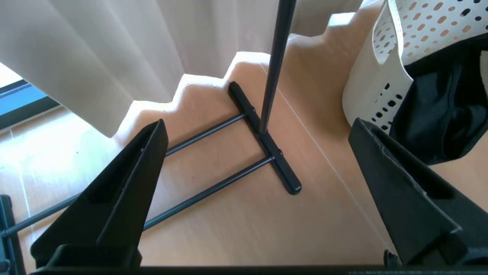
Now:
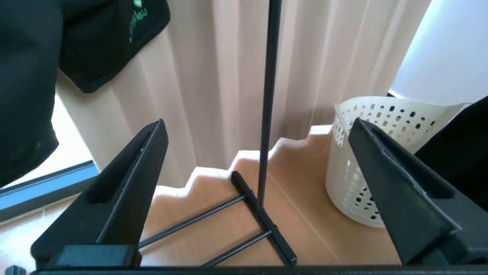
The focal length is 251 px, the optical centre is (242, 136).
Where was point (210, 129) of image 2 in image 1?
[197, 28]
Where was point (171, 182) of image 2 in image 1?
[154, 97]
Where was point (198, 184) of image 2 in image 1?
[188, 96]
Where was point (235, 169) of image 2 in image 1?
[233, 79]
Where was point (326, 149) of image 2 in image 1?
[348, 51]
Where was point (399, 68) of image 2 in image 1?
out of view
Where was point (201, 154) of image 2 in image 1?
[189, 61]
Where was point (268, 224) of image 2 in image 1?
[272, 148]
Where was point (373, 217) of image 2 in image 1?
hidden
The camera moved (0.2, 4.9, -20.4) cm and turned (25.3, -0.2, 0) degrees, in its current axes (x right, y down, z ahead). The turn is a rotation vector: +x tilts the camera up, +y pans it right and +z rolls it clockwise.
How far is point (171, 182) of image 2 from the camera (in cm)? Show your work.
In image 1: (154, 97)
Lens distortion: small
Corrected for the turn = (154, 97) rotated by (-25.3, 0.2, 0) degrees = (152, 210)
Shift in y = 210 − 182 = 28 px
Pixels from centre = 210 − 136 = 74 px
Depth = (focal length × move down − pixels from centre × move ahead) ÷ shift = (251 × 4.9 − 74 × (-20.4)) ÷ 28 = (1229.9 − (-1509.6)) ÷ 28 = 2739.5 ÷ 28 = 97.8 cm
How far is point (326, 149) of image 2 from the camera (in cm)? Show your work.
In image 1: (348, 51)
Lens distortion: small
Corrected for the turn = (348, 51) rotated by (-25.3, 0.2, 0) degrees = (344, 165)
Shift in x = 344 − 326 = 18 px
Pixels from centre = 344 − 242 = 102 px
Depth = (focal length × move right − pixels from centre × move ahead) ÷ shift = (251 × 0.2 − 102 × (-20.4)) ÷ 18 = (50.2 − (-2080.8)) ÷ 18 = 2131 ÷ 18 = 118.4 cm
